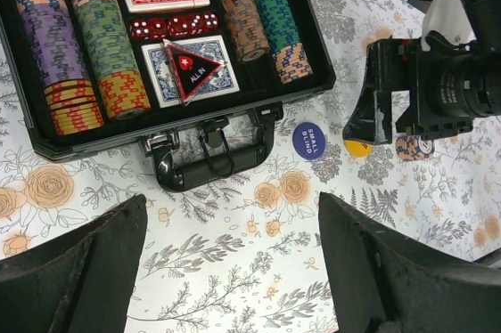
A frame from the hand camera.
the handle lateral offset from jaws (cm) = left by 5.0
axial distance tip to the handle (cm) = 12.5
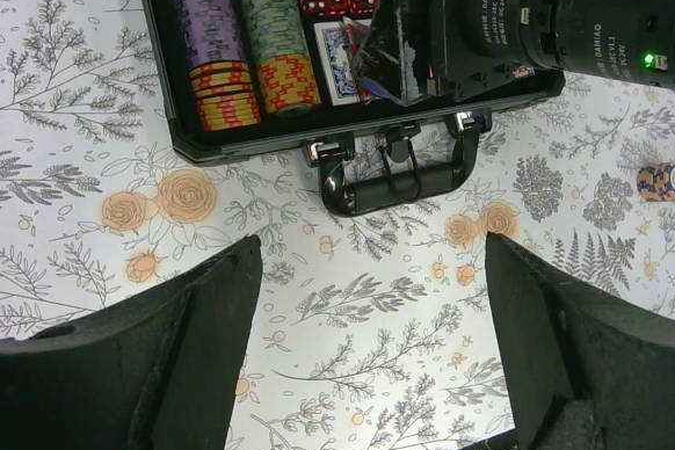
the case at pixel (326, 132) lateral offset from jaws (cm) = left by 3.2
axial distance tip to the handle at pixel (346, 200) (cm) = 13.2
